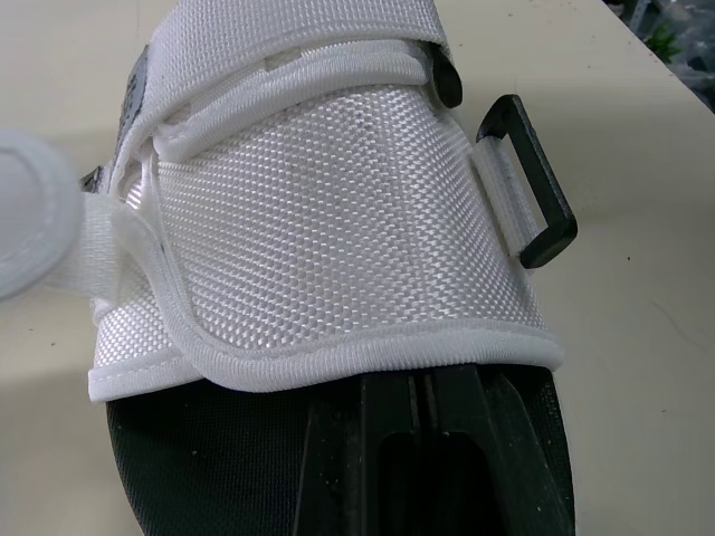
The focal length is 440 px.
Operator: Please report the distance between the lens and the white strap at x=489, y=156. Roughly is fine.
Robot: 0.09 meters
